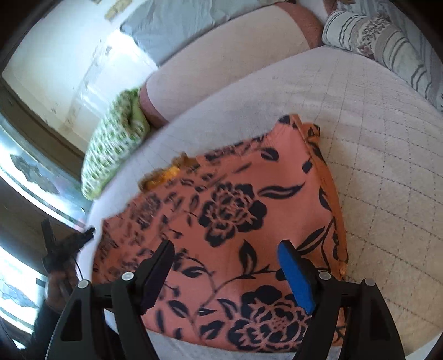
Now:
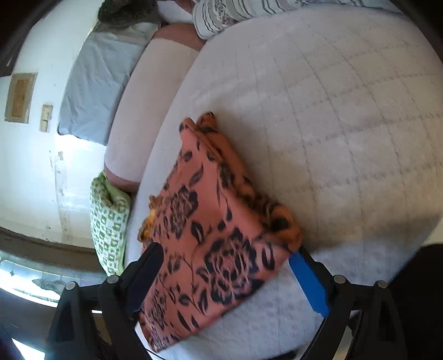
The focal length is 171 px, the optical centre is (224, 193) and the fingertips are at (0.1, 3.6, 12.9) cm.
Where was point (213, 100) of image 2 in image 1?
[321, 114]
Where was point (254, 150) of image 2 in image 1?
[353, 220]
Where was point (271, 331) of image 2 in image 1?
out of view
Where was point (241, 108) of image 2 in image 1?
[356, 156]
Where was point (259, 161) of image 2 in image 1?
[353, 235]
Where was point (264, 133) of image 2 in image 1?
[373, 212]
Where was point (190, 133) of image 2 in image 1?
[299, 139]
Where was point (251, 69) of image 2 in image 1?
[381, 126]
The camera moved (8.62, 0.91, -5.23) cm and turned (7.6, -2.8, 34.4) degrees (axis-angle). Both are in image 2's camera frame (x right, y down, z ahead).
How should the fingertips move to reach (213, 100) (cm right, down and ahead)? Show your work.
Same point in image 1: (321, 114)
Lens distortion: too large to triangulate
Depth by eye ≈ 26.4 cm
Right of the camera ≈ -1.9 cm
Down from the camera ≈ -16.1 cm
Offset = (right, down, depth) − fingertips = (-1.9, -16.1, 26.4) − (0.1, 3.6, 12.9) = (-2.0, -19.7, 13.5) cm
Between the fingers? no
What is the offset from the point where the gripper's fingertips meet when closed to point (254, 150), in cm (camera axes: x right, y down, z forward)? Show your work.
Same point in image 1: (353, 220)
Lens distortion: too large to triangulate
Depth by eye ≈ 16.9 cm
Right of the camera ≈ 3.1 cm
Down from the camera ≈ -4.4 cm
Offset = (right, down, depth) − fingertips = (3.1, -4.4, 16.9) − (0.1, 3.6, 12.9) = (3.0, -8.0, 4.0) cm
Between the fingers? no
